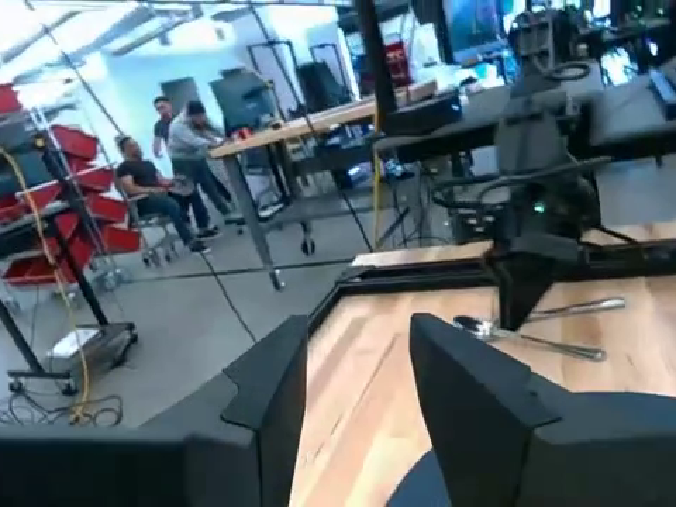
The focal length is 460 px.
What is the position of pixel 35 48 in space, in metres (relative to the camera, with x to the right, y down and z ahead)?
(-3.378, -2.290, 4.942)

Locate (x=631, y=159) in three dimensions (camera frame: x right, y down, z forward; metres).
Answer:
(0.552, -0.176, 0.872)

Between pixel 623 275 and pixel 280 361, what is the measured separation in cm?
74.5

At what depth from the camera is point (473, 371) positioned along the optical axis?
75 mm

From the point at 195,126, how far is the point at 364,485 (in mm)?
4009

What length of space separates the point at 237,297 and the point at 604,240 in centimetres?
268.7

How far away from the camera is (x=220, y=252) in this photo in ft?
14.181

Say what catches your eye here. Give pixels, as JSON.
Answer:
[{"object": "table", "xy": [333, 119]}]

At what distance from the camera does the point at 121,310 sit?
3.534 metres

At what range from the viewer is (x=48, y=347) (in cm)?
291.7

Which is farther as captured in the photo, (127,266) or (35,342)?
(127,266)

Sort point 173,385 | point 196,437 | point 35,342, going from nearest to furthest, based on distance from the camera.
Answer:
point 196,437 → point 173,385 → point 35,342

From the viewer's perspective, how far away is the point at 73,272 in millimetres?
2920

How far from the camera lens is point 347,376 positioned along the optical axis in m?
0.643

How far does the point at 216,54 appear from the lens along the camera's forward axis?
538.5 centimetres

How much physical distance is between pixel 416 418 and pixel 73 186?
2.862m

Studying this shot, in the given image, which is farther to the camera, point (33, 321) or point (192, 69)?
point (192, 69)

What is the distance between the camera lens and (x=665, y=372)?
48.6cm
